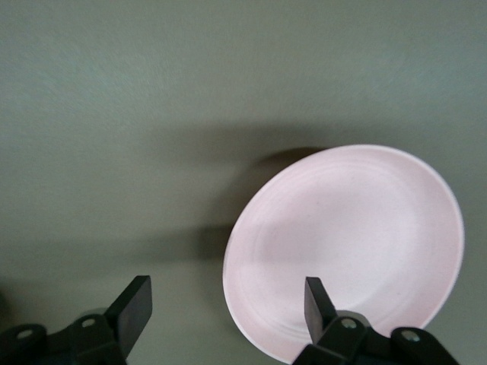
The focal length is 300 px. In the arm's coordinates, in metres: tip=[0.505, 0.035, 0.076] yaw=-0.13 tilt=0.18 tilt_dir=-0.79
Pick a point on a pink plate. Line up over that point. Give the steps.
Pink plate: at (361, 217)
Going straight down, the gripper lands at: (219, 243)
Offset right in the image ≈ 0.121 m
Offset up in the image ≈ 0.016 m
Image right, in the arm's axes = (cos(yaw), sin(yaw)) = (cos(-0.13), sin(-0.13)) = (0.992, -0.130)
Image up, in the arm's axes = (-sin(yaw), cos(yaw)) = (0.130, 0.992)
Move = offset right * image right + offset up * image up = 0.121 * (0.992, -0.130) + 0.016 * (0.130, 0.992) = (0.122, 0.000) m
Goal = tip + move = (0.505, 0.035) + (0.122, 0.000) = (0.627, 0.035) m
Length of the move = sqrt(0.122^2 + 0.000^2) = 0.122 m
Already lined up (within 0.02 m)? 0.122 >= 0.02, so no
